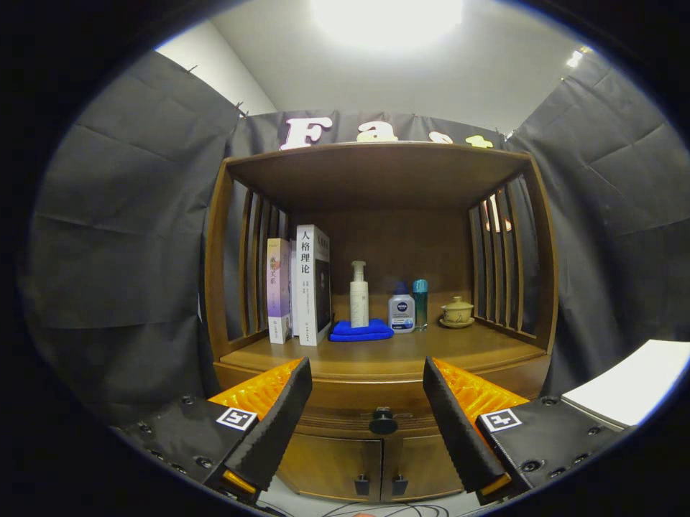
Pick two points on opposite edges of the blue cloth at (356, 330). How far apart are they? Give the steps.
Actual size ≈ 12.2 cm
Edges: (332, 332), (390, 328)
Size in the image = √((390 − 332)² + (332 − 328)²) = 58 px
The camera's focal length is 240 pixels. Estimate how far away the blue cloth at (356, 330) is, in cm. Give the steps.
Distance from the camera = focal length × actual size / size in the image = 240 × 12.2 / 58 = 50.5 cm
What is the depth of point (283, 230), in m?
0.632
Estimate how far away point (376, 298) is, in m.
0.632
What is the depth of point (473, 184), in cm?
45.8
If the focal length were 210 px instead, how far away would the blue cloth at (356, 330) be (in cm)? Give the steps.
Distance from the camera = focal length × actual size / size in the image = 210 × 12.2 / 58 = 44.2 cm
